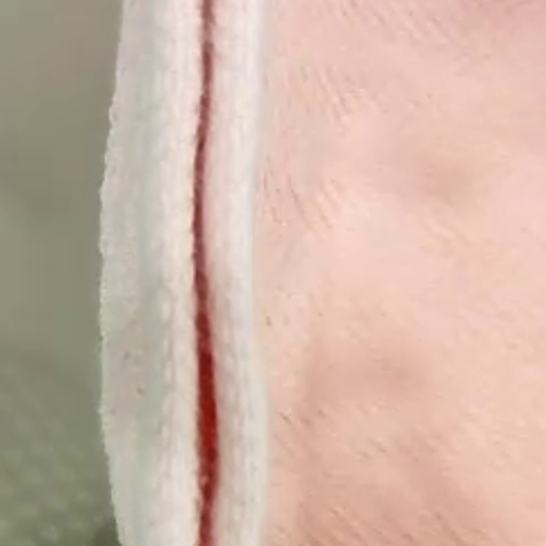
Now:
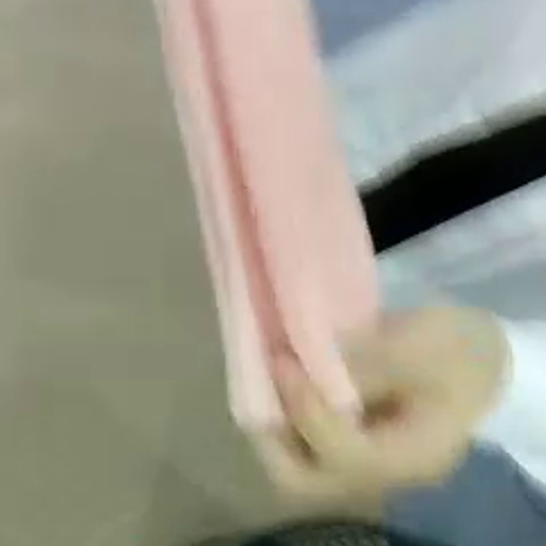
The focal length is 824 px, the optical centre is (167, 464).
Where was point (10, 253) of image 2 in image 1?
[11, 169]
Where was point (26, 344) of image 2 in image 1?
[0, 292]
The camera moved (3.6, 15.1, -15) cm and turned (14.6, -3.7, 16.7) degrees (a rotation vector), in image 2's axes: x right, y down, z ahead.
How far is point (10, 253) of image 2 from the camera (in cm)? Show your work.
Match in image 1: (11, 169)
Lens distortion: too large to triangulate
Estimated depth ≈ 67.1 cm
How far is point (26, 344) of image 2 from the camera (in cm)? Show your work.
Match in image 1: (0, 292)
Lens distortion: small
With the camera's turn undone = (0, 292) rotated by (-14.6, 3.7, -16.7) degrees = (45, 548)
Shift in y = 548 - 344 = 204 px
Pixels from centre = 548 - 464 = 84 px
Depth = (focal length · move down - pixels from centre · move ahead) / shift = (824 · 15.1 - 84 · (-15)) / 204 = (12442.4 - (-1260)) / 204 = 13702.4 / 204 = 67.2 cm
